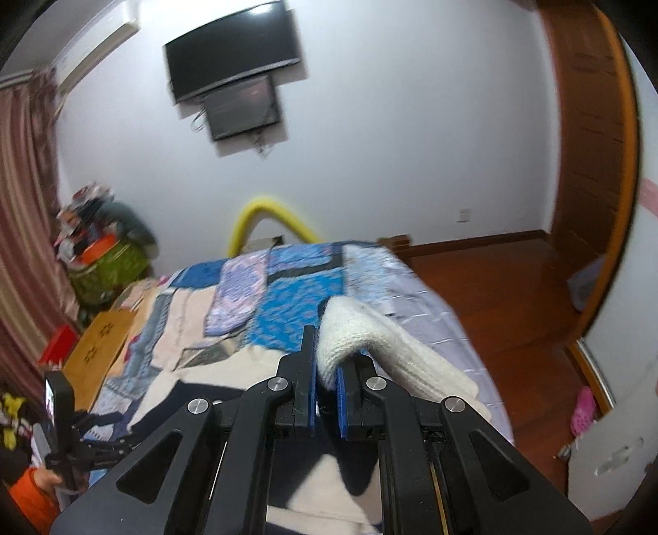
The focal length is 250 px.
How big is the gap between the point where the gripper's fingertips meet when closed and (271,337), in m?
0.40

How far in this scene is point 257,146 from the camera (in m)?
1.26

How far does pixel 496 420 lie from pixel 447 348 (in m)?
0.18

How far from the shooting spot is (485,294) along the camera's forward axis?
1.22m

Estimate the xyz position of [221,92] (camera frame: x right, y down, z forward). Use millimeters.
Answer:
(-526, -949, 1011)

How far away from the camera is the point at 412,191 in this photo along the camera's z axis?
1411 mm

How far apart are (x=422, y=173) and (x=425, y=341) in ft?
3.93

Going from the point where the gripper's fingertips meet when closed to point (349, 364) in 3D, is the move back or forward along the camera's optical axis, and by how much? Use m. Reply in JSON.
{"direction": "back", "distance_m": 0.034}

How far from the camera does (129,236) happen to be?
1.40m

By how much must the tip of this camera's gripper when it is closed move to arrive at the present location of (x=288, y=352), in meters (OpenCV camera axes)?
(-0.064, 0.114, 0.339)

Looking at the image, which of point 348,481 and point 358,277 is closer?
point 348,481

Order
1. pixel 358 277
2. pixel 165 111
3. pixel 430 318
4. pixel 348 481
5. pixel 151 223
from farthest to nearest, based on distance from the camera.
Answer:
pixel 151 223
pixel 165 111
pixel 358 277
pixel 430 318
pixel 348 481

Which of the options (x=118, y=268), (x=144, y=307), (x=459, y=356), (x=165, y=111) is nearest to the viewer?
(x=459, y=356)

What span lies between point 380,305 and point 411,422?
527 mm

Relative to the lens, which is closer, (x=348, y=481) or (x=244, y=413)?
(x=244, y=413)

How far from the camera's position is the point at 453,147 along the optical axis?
1237 mm

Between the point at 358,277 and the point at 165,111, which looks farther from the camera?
the point at 165,111

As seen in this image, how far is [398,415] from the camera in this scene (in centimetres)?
6.6

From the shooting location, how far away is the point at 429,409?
71mm

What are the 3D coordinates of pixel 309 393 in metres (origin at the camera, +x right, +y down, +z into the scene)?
(-0.004, 0.041, 0.080)

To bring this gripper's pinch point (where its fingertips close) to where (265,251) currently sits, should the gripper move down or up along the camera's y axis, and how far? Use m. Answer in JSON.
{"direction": "up", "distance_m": 0.105}

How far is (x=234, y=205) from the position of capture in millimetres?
1454

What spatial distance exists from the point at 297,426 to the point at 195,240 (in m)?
1.76

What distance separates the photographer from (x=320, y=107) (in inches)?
45.11

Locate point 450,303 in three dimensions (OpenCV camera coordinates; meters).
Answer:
(0.691, 0.161, 1.229)

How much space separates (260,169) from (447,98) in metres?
1.18

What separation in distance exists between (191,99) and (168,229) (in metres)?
0.89
